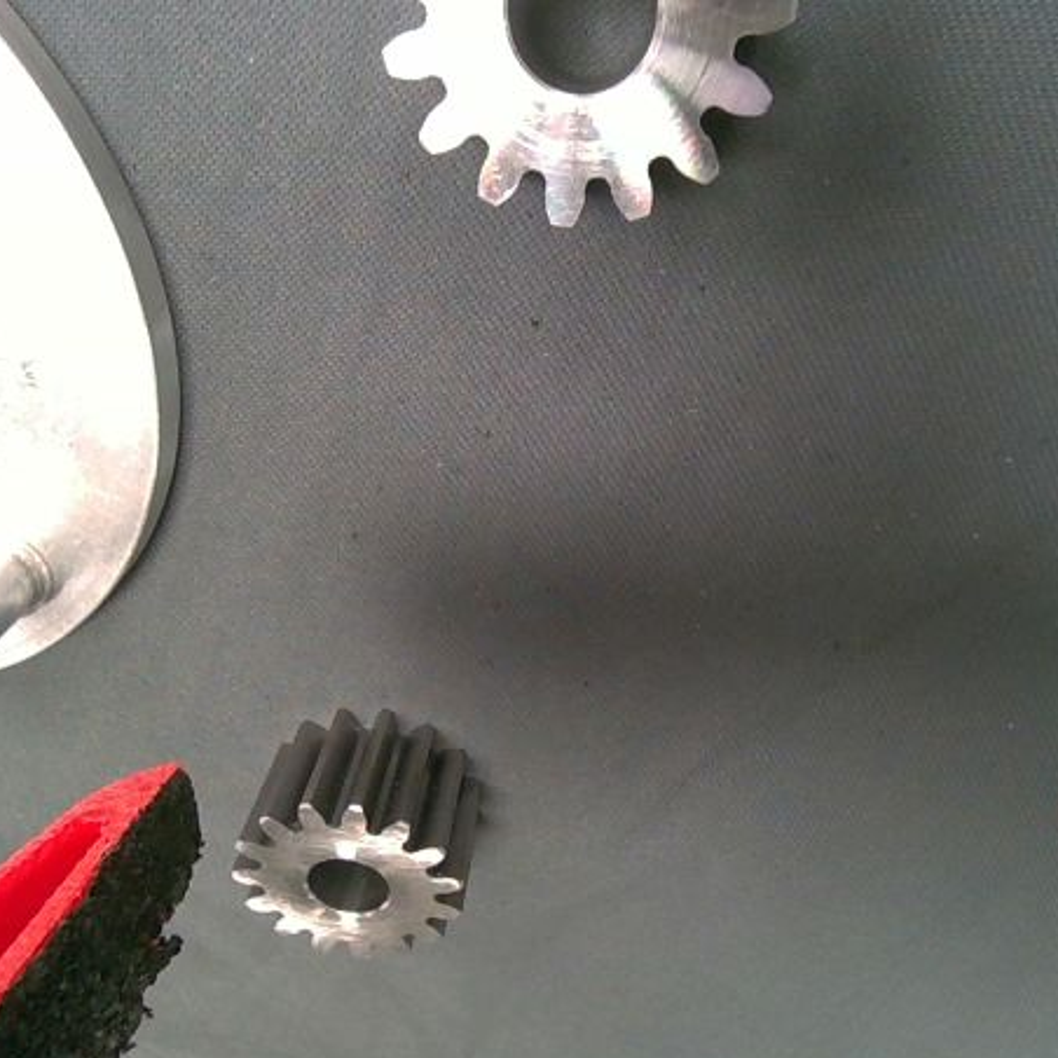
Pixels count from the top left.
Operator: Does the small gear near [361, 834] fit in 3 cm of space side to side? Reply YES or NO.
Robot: NO
